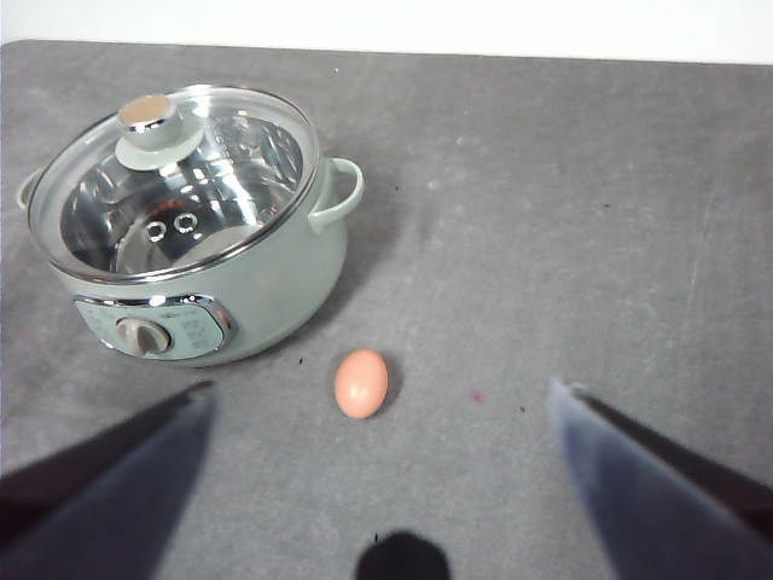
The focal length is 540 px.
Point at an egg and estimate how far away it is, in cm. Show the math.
Position in the image: (364, 375)
Opposite edges: (361, 349), (361, 418)
Size in pixels = 418 - 349 = 69 px
True size ~ 5.6 cm
Depth = focal length * true size / size in pixels = 540 * 5.6 / 69 = 43.8 cm
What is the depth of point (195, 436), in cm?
11.2
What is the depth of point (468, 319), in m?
0.494
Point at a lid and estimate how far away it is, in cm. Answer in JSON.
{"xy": [178, 181], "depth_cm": 51.0}
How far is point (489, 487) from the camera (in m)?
0.401
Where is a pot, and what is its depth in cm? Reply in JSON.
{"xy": [186, 220], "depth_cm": 53.9}
